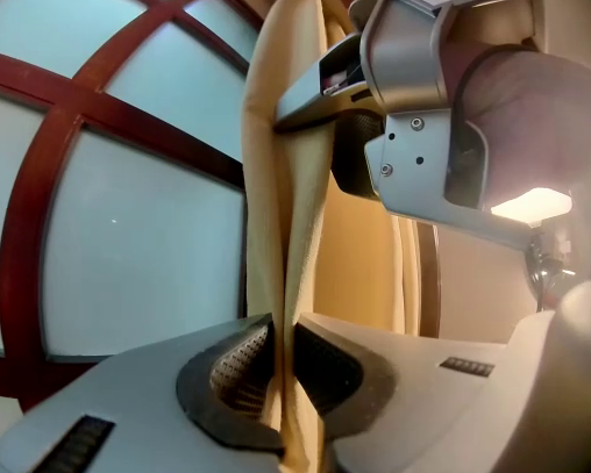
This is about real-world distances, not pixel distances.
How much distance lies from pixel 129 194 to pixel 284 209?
15.9 cm

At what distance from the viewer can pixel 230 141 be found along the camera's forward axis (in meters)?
0.242

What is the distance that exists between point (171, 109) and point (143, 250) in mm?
176

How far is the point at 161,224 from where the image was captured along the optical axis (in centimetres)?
15.8

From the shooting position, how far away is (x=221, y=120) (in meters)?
0.227

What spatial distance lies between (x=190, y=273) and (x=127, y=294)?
0.237 ft

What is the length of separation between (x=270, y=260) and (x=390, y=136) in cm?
8.9

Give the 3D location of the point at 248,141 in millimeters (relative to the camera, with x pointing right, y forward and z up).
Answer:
(-32, 108, 66)

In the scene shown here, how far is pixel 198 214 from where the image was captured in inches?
7.80

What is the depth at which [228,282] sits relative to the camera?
22.9 centimetres

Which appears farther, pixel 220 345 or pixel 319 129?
pixel 319 129

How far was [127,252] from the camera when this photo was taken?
12.7cm

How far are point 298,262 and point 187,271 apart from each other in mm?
151

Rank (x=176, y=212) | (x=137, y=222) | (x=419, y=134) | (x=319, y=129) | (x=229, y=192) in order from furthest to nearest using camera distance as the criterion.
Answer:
(x=229, y=192), (x=176, y=212), (x=137, y=222), (x=319, y=129), (x=419, y=134)

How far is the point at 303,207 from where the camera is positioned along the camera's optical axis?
0.106m

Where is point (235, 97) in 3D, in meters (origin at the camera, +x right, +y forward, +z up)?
(-0.105, 0.249, 0.249)

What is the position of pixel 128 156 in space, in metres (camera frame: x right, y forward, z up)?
(-0.169, 0.124, 0.080)

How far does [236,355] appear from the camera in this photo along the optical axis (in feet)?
0.216

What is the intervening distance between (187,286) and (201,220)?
8.2 cm

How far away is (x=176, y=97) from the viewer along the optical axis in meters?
0.161

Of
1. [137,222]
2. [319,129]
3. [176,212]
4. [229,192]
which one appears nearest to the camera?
[319,129]

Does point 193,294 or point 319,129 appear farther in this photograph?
point 193,294

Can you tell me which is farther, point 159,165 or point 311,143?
point 159,165
